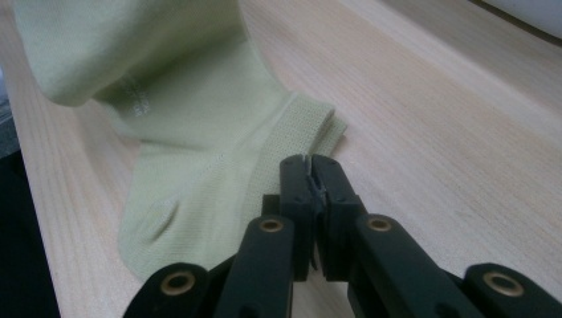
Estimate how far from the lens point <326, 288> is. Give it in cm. roughly 10.0 centimetres
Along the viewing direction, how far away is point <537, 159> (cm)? roughly 11.2 centimetres
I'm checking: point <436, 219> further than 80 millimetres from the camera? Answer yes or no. yes
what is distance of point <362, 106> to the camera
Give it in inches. roughly 5.3 inches
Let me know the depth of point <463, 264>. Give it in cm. roughly 10.0 centimetres
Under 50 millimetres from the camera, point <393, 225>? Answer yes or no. no
